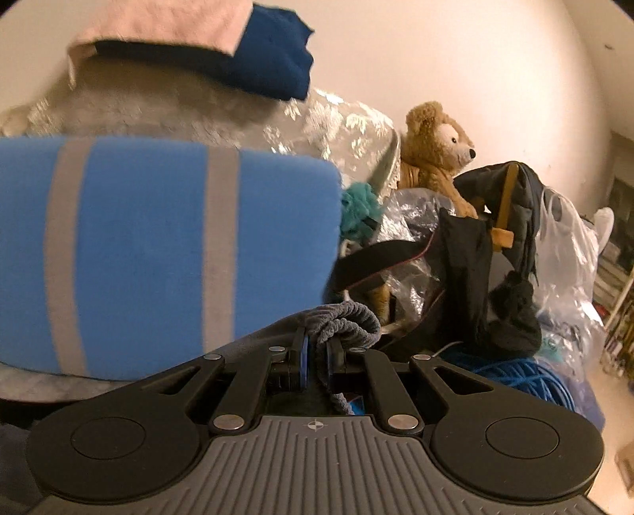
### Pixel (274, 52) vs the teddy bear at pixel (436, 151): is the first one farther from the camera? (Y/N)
N.

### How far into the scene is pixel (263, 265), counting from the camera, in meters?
Pixel (263, 265) sits about 0.379 m away.

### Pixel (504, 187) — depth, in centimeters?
It's about 70.7 cm away.

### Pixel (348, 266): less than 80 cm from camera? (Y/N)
Y.

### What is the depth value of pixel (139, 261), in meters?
Roughly 0.299 m from the viewpoint.

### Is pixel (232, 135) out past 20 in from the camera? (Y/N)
N.

